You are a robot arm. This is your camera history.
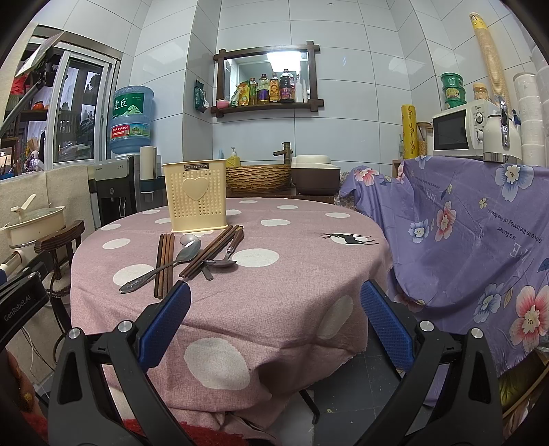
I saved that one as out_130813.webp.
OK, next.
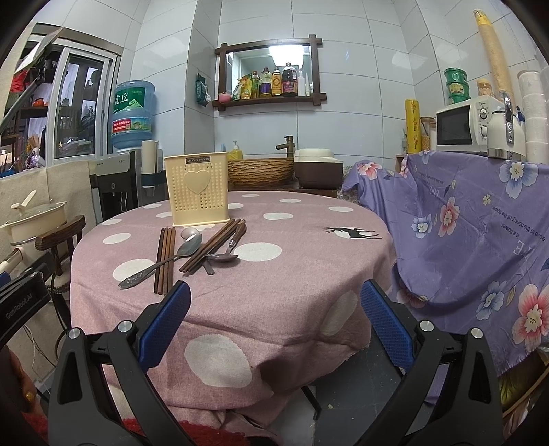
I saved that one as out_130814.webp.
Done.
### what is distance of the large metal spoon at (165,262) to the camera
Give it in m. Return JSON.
{"estimate_m": 0.258}

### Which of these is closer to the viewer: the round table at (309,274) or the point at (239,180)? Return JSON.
{"estimate": "round table at (309,274)"}

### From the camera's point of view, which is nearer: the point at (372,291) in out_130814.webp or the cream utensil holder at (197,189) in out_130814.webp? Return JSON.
{"estimate": "point at (372,291) in out_130814.webp"}

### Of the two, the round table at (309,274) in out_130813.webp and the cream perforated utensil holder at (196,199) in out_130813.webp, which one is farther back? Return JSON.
{"estimate": "cream perforated utensil holder"}

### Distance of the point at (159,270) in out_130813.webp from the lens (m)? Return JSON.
{"estimate_m": 0.252}

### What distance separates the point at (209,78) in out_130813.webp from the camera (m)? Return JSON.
{"estimate_m": 1.215}

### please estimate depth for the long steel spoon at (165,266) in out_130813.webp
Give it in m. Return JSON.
{"estimate_m": 0.265}

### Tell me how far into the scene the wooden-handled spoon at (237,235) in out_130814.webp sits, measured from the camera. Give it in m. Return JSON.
{"estimate_m": 0.361}

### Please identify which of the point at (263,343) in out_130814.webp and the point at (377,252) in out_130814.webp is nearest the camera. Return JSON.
{"estimate": "point at (263,343) in out_130814.webp"}

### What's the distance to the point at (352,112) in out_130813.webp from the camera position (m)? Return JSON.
{"estimate_m": 1.231}

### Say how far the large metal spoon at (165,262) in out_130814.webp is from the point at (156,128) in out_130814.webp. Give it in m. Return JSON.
{"estimate_m": 1.125}

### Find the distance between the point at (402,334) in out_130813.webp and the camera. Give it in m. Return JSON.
{"estimate_m": 0.062}

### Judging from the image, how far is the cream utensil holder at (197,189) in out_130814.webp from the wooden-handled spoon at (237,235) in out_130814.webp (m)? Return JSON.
{"estimate_m": 0.150}

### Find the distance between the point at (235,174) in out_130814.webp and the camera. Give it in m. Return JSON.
{"estimate_m": 1.044}

